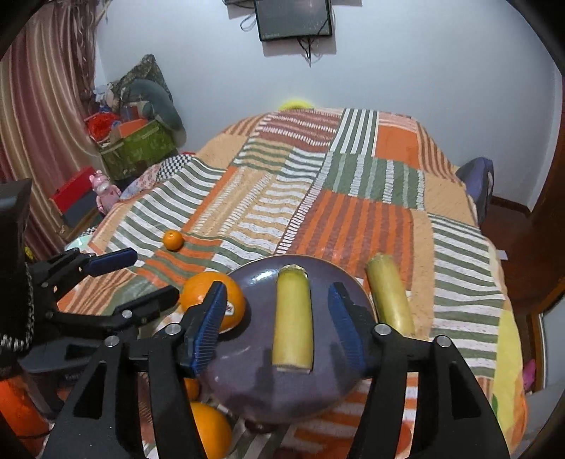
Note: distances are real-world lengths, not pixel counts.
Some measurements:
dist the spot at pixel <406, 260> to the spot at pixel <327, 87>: 118.1cm
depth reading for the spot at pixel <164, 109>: 122.5cm
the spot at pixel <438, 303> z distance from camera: 20.3cm
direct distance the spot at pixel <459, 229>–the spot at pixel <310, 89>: 115.7cm
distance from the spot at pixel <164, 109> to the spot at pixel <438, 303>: 173.1cm
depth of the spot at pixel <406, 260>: 25.4cm
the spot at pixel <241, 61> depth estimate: 101.2cm
